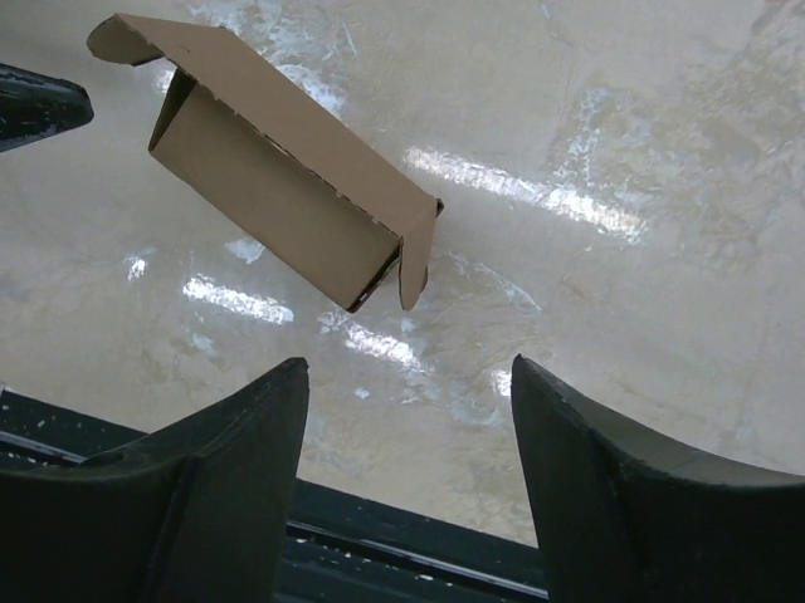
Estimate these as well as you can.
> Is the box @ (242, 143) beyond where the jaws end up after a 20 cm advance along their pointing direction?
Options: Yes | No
No
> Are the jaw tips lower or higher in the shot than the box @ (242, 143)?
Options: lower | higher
lower
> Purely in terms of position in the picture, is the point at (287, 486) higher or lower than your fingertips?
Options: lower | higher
lower
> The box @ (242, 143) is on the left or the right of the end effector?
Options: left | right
left
